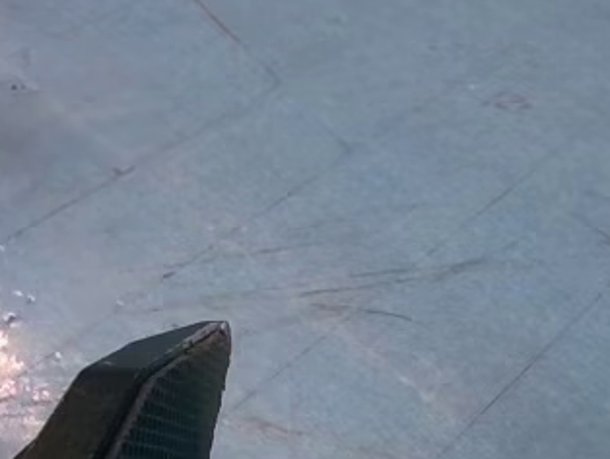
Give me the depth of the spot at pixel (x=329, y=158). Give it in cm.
20cm
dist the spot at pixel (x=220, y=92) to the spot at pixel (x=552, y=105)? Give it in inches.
4in
